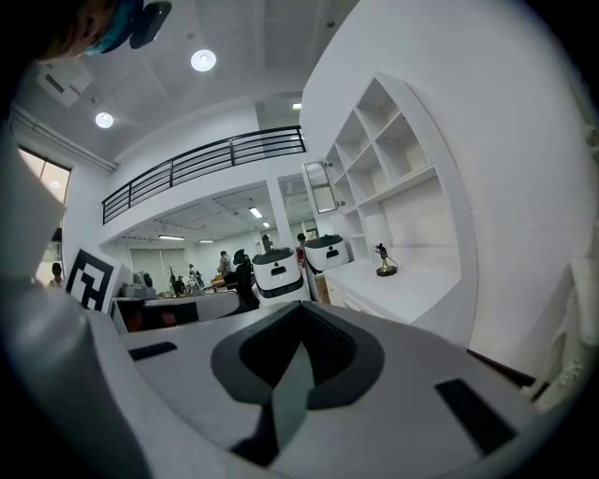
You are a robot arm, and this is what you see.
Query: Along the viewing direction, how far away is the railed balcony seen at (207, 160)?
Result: The railed balcony seen at (207, 160) sits about 2.477 m away.
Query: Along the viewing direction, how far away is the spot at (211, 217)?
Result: The spot at (211, 217) sits about 3.864 m away.
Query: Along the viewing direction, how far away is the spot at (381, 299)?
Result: The spot at (381, 299) sits about 0.542 m away.
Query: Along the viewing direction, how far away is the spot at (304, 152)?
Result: The spot at (304, 152) sits about 2.735 m away.
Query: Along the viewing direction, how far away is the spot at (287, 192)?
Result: The spot at (287, 192) sits about 3.559 m away.
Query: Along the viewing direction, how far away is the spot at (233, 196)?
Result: The spot at (233, 196) sits about 3.259 m away.
